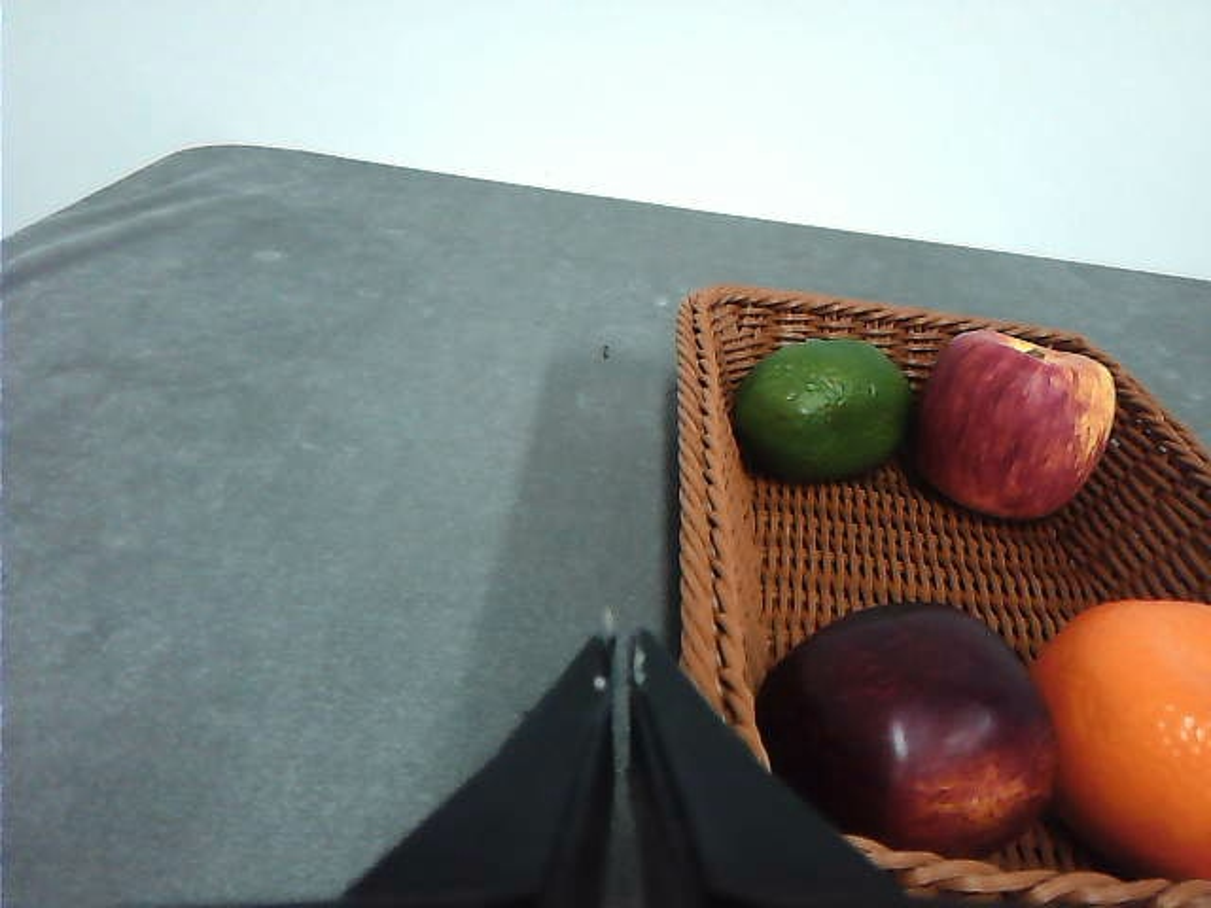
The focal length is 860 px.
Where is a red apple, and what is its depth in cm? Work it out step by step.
Location: (1015, 417)
Edge pixels: (989, 514), (1035, 344)
Apparent span = sqrt((1035 - 989)^2 + (514 - 344)^2) = 176 px
Real span ≈ 6.9 cm
Distance from the camera = focal length * real span / apparent span = 860 * 6.9 / 176 = 33.7 cm
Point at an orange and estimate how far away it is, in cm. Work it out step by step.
Location: (1124, 672)
Edge pixels: (1121, 602), (1121, 861)
Apparent span = 861 - 602 = 259 px
Real span ≈ 6.6 cm
Distance from the camera = focal length * real span / apparent span = 860 * 6.6 / 259 = 21.9 cm
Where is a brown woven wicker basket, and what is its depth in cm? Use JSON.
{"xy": [780, 558], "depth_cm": 32.0}
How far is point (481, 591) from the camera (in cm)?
30.2
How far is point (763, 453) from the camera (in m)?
0.346
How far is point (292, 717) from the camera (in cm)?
24.8
